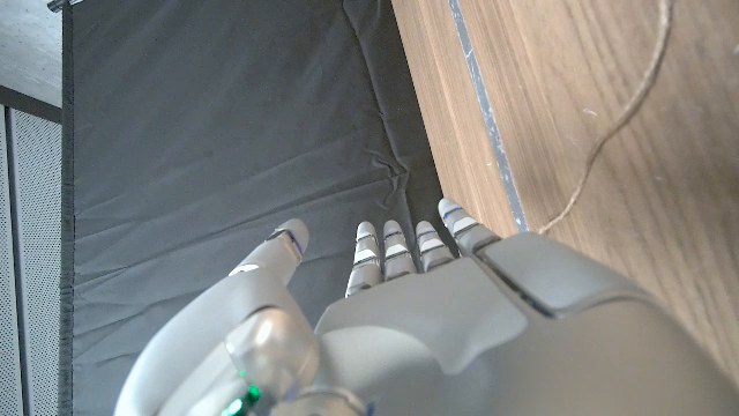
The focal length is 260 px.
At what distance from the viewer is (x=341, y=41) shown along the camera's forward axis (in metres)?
0.561

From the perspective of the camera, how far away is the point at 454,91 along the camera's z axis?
312mm

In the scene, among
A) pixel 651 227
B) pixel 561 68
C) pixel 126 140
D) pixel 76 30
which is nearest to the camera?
pixel 651 227

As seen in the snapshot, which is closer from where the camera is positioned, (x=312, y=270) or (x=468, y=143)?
(x=468, y=143)

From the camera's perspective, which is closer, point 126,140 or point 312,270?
point 312,270

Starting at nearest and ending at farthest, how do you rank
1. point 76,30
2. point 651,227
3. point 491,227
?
point 651,227
point 491,227
point 76,30

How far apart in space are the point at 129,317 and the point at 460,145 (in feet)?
2.292

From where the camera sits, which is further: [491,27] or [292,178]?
[292,178]

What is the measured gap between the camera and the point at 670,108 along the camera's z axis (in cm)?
9.7

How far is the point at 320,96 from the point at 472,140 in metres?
0.367

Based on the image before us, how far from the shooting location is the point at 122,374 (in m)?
0.514

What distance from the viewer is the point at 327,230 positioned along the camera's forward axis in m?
0.495

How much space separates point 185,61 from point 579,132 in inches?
31.38

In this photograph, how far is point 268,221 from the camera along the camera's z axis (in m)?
0.516

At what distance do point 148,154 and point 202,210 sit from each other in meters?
0.207

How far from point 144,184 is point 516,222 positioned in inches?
28.77

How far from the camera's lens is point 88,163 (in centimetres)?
62.5

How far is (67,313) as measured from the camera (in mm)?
557

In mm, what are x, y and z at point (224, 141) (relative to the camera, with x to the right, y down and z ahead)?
(-308, -149, 568)

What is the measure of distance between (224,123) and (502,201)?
0.581 meters

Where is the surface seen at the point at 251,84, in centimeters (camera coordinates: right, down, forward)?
(-25.6, -27.0, 58.2)

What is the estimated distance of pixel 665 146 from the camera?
3.99 inches

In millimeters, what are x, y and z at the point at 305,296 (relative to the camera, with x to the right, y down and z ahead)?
(-110, 140, 481)
